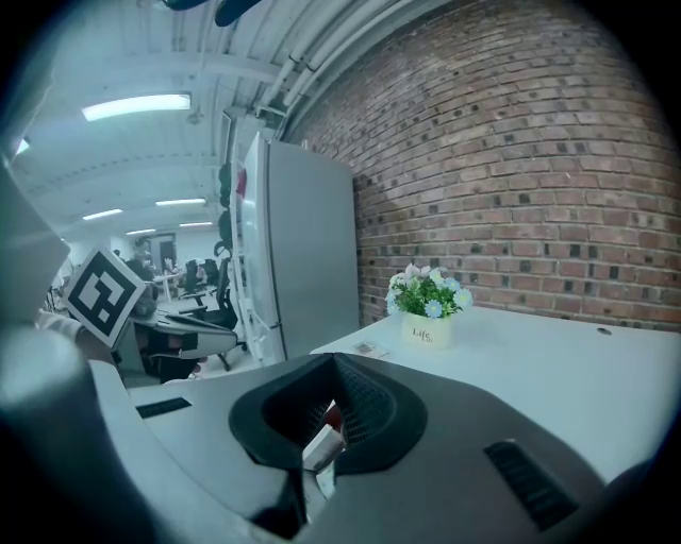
[request] How far is it from the surface at [310, 170] over to the surface at [346, 316]? In millimeters, please.
[reply] 794
[request] So how far away from us is the surface at [411, 310] in this picture? In millimeters, please.
[reply] 349
[request] whats closer to the camera the surface at [359, 302] or the surface at [311, 187]
[reply] surface at [311, 187]
